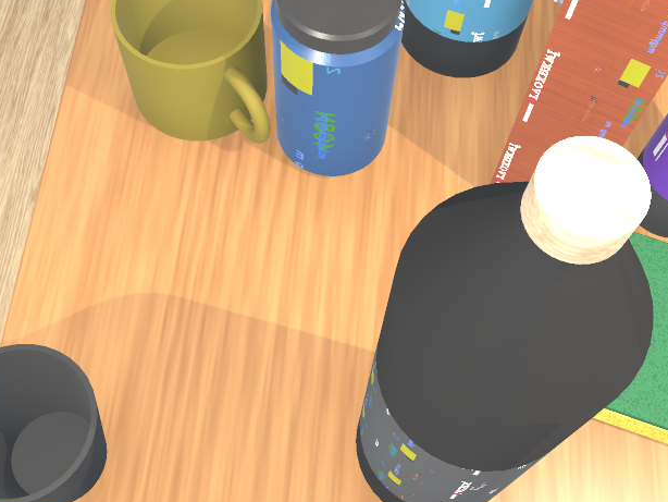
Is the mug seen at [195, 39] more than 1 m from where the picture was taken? no
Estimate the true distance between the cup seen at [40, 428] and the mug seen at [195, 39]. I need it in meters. 0.281
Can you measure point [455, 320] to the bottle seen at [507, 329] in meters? 0.018
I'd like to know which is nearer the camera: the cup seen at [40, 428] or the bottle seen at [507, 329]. bottle
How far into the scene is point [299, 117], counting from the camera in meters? 0.521
